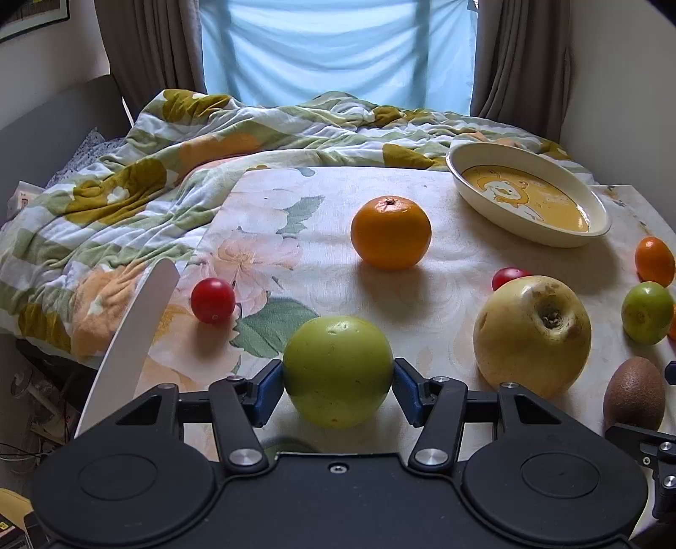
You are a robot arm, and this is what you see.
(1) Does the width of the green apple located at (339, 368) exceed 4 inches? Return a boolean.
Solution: False
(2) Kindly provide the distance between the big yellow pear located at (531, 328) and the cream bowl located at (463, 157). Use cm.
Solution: 27.2
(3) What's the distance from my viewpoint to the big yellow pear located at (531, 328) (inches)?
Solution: 5.1
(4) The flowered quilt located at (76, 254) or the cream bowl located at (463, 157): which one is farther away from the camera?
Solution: flowered quilt
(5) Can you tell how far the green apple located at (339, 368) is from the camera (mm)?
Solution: 124
